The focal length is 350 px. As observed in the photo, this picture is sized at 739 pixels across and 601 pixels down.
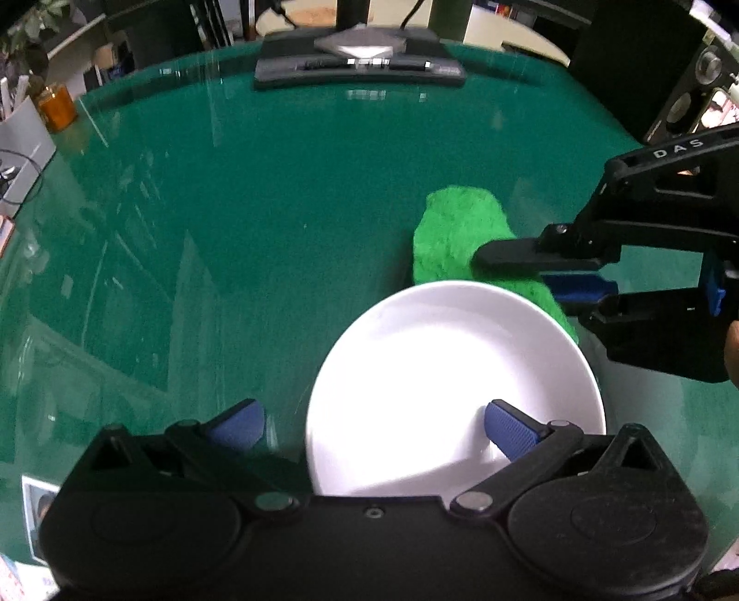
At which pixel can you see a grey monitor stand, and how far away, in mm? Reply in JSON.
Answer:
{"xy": [358, 63], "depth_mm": 271}

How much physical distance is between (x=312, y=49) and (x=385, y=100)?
12.2 centimetres

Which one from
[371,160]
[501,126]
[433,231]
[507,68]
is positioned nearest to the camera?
[433,231]

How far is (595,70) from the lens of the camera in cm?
33.7

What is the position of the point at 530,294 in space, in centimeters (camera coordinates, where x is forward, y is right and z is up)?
(13.5, 6.5, 1.1)

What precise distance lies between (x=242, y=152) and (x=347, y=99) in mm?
112

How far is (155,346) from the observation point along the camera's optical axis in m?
0.16

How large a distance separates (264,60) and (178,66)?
15.2cm

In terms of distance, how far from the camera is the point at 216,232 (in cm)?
19.1

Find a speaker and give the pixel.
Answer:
[693, 97]

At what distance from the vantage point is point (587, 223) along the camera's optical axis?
0.11m

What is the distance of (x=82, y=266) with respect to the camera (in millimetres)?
174

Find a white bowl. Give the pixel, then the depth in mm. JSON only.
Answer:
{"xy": [455, 389], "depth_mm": 145}

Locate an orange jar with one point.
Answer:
(56, 107)

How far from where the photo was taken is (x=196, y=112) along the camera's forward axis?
0.25 meters

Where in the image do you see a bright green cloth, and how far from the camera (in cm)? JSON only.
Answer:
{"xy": [457, 231], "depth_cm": 15.7}

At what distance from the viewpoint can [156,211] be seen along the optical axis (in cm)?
19.6

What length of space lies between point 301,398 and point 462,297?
0.282ft

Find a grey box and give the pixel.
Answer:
(23,148)

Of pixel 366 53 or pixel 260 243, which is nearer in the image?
pixel 260 243

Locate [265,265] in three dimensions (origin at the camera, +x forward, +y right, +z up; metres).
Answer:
(0.184, -0.062, 0.030)

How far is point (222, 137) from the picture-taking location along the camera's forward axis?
0.761ft

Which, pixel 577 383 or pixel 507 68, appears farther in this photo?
pixel 507 68
